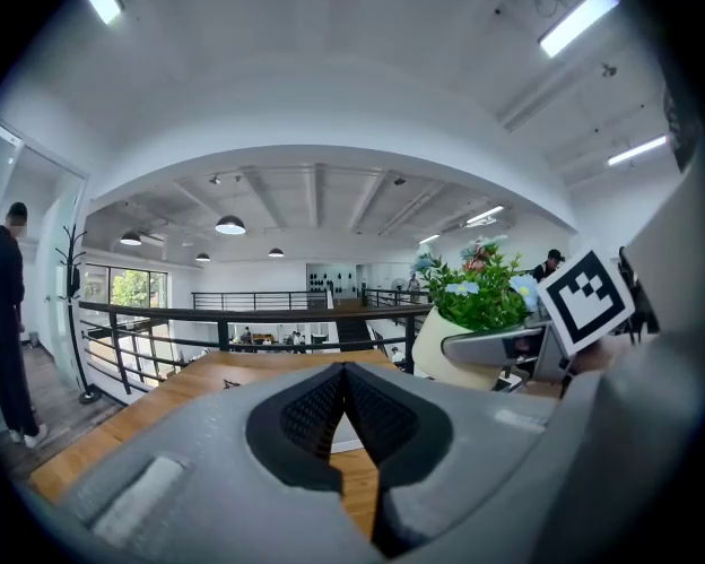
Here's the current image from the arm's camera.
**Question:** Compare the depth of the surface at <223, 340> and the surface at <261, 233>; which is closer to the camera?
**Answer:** the surface at <223, 340>

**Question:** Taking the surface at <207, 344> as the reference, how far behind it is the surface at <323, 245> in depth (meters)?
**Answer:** 6.29 meters

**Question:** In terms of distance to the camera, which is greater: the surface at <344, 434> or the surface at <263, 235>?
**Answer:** the surface at <263, 235>

